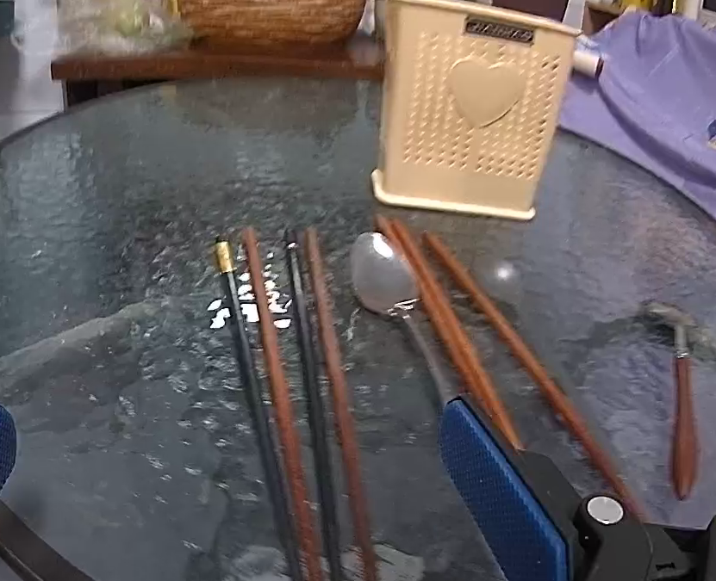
foreground pick, point (x=581, y=459) vs point (x=131, y=312) ... Point (x=581, y=459).
farthest of the all-metal spoon located at (x=390, y=296) and point (x=664, y=66) ... Point (x=664, y=66).
camera-to-point (x=518, y=64) distance ... 34.2 cm.
point (x=342, y=164) observed depth ... 46.3 cm.
point (x=455, y=163) depth from viewpoint ... 38.8 cm.
